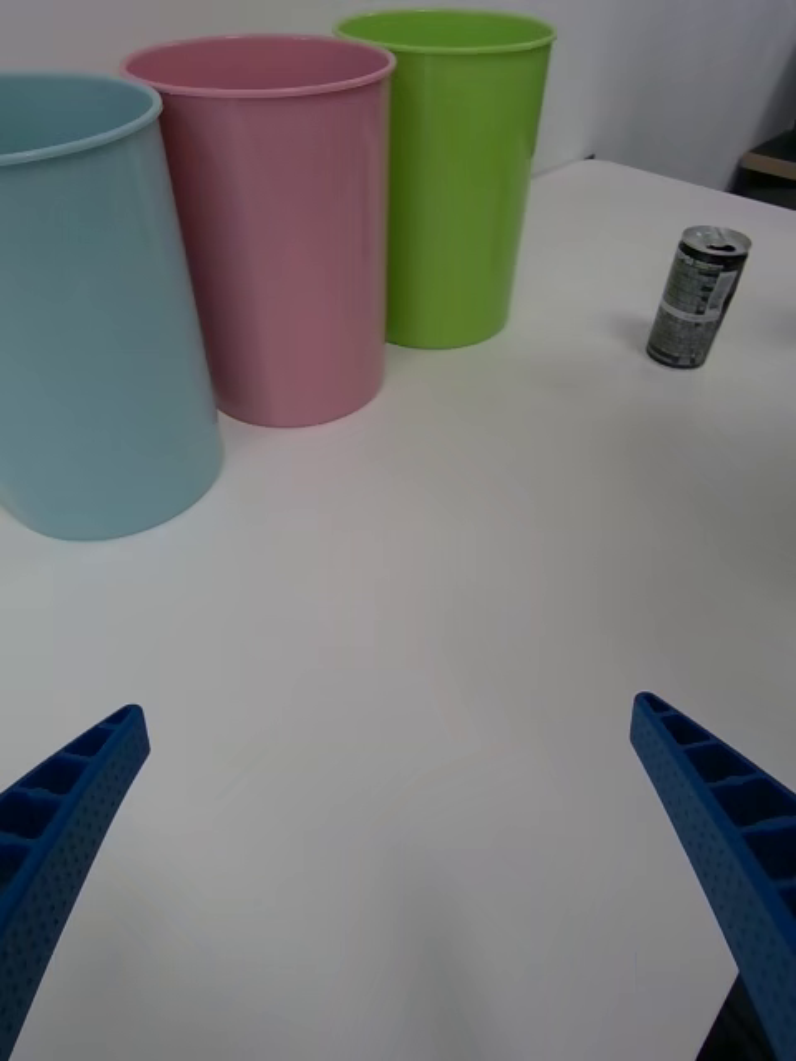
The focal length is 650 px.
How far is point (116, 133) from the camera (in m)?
0.258
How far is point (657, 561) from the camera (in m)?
0.404
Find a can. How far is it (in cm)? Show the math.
Location: (697, 294)
Endpoints: (665, 286), (728, 307)
Span in pixels = √((728 - 665)² + (307 - 286)²) = 66 px
Real span ≈ 5.1 cm
Distance from the camera = focal length × real span / span in pixels = 650 × 5.1 / 66 = 50.2 cm
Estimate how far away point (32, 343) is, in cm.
28.6
